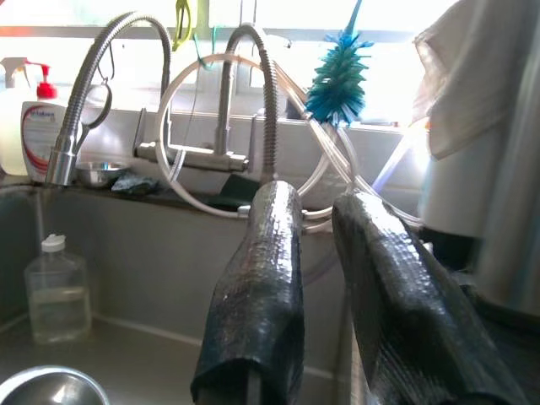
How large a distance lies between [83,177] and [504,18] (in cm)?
57.5

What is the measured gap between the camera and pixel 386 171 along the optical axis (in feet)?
1.418

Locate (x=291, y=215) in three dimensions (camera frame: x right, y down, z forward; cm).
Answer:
(0.5, 0.4, 8.2)

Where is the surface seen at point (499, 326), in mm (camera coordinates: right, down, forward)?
(157, 88, 228)

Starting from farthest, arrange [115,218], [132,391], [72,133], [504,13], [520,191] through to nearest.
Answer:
[115,218], [132,391], [72,133], [504,13], [520,191]

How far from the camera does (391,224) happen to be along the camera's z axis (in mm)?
73

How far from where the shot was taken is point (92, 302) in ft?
1.905

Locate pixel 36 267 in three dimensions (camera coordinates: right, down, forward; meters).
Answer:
(-0.343, 0.104, 0.497)

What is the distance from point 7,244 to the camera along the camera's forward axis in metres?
0.526

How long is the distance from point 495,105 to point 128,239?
0.506 m

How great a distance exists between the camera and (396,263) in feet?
0.203

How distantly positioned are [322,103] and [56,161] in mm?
273

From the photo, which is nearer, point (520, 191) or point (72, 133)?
point (520, 191)

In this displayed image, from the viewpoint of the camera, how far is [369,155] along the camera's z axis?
46.8 cm

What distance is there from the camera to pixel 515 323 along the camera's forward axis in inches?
8.93

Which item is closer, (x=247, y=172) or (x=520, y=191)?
(x=520, y=191)

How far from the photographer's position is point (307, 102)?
0.335 metres

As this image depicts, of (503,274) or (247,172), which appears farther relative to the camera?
(247,172)

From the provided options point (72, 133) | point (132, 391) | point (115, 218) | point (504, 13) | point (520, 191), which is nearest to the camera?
point (520, 191)

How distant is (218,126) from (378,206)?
1.372 ft

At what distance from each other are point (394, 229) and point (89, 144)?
2.043 ft

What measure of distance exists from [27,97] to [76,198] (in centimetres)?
19.5

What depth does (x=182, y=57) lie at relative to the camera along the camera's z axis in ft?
1.657
